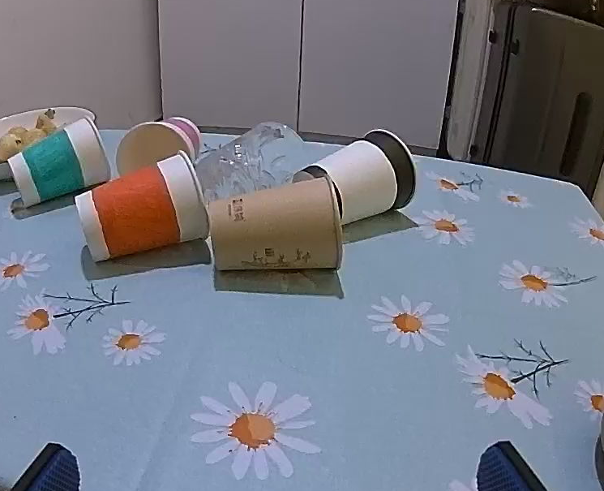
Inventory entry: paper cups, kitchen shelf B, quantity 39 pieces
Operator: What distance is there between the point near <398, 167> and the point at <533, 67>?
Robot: 34.9 in
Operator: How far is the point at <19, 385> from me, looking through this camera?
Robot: 10.2 in
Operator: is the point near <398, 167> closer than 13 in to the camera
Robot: nope
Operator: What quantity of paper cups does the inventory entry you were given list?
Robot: The entry lists 39 pieces.
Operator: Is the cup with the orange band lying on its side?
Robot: Yes, it is on its side.
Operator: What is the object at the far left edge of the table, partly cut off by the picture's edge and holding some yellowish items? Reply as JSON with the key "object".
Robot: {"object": "bowl"}
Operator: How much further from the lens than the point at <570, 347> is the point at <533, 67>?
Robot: 29.6 in
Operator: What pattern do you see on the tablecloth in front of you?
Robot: The tablecloth has a pattern of white daisies with orange centers on a light blue background.
